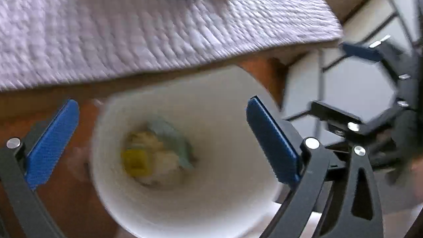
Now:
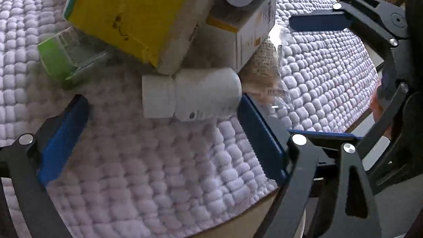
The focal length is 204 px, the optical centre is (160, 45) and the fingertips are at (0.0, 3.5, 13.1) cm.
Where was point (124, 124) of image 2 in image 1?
out of view
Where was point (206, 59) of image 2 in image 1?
out of view
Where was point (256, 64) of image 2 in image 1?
out of view
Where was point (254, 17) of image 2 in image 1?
out of view
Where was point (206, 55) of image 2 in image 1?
out of view
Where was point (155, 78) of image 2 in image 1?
out of view
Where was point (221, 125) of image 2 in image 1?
[196, 3]
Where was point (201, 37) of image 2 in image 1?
out of view
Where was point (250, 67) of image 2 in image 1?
out of view
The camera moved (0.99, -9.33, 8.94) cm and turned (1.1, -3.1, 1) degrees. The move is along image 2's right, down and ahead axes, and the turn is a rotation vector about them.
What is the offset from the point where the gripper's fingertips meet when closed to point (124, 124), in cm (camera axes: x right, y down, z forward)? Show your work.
Same point in image 1: out of view, so can't triangulate
Depth ≈ 11.3 cm
Right of the camera ≈ -2.2 cm
Down from the camera ≈ 4.7 cm
From the fingertips = (right, down, depth) − fingertips = (-2.2, 4.7, 11.3) − (0.0, 3.5, 13.1) = (-2.2, 1.2, -1.8) cm
Between the fingers? maybe
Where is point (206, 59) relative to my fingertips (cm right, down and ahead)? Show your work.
Same point in image 1: out of view, so can't triangulate
Depth ≈ 11.9 cm
Right of the camera = (x − centre x) × depth ÷ focal length = (206 − 160) × 11.9 ÷ 204 = 2.7 cm
Down from the camera = (y − centre y) × depth ÷ focal length = (59 − 45) × 11.9 ÷ 204 = 0.8 cm
From the fingertips = (right, down, depth) − fingertips = (2.7, 0.8, 11.9) − (0.0, 3.5, 13.1) = (2.7, -2.7, -1.2) cm
Between the fingers? no
